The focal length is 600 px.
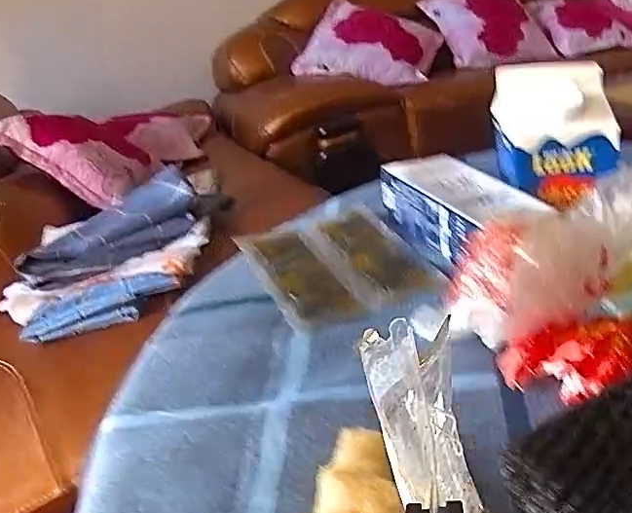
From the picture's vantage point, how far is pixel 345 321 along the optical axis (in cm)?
33.5

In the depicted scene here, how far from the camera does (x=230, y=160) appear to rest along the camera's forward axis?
5.700ft

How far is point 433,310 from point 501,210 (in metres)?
0.073

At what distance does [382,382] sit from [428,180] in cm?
26.4

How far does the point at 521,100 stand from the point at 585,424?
9.85 inches

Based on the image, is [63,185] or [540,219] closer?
[540,219]

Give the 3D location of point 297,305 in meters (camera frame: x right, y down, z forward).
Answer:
(-0.011, 0.029, 0.357)

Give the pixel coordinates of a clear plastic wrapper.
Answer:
[416,406]

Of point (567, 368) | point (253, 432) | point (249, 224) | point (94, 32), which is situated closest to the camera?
point (567, 368)

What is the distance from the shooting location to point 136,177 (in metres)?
1.538

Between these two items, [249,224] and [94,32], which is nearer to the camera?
[249,224]

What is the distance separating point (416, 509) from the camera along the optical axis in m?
0.114

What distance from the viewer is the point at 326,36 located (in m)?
2.233

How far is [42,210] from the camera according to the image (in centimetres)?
131.8

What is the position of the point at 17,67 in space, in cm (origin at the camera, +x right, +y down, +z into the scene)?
(-130.9, -85.7, 228.9)

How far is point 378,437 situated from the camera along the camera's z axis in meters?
0.229

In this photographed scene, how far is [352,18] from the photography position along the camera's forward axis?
2266mm

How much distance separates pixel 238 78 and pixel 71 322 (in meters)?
1.664
